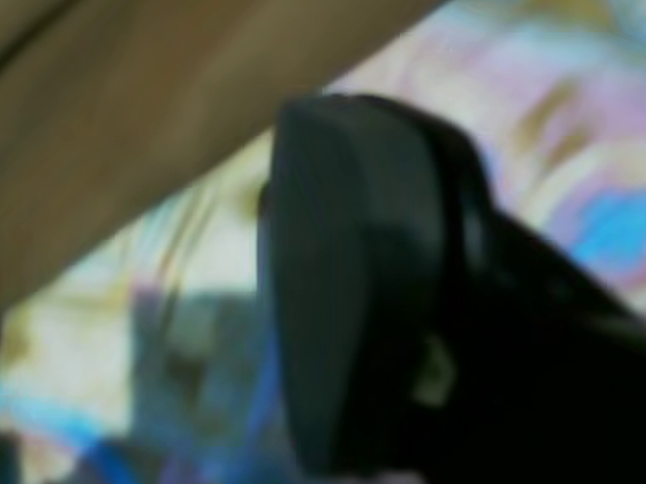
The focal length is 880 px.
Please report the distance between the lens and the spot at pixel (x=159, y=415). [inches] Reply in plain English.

The camera sees the spot at pixel (x=159, y=415) at a depth of 6.7 inches.

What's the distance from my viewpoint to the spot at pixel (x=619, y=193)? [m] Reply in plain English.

Along the camera's viewing axis, the spot at pixel (x=619, y=193) is 0.189 metres out.

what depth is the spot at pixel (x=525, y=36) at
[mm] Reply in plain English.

The spot at pixel (x=525, y=36) has a depth from the camera of 184 millimetres.

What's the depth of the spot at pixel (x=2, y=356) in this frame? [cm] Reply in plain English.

In this image, the depth of the spot at pixel (x=2, y=356) is roughly 16.5 centimetres.

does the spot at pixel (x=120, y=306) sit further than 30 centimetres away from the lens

No

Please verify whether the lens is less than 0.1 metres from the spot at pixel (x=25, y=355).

No

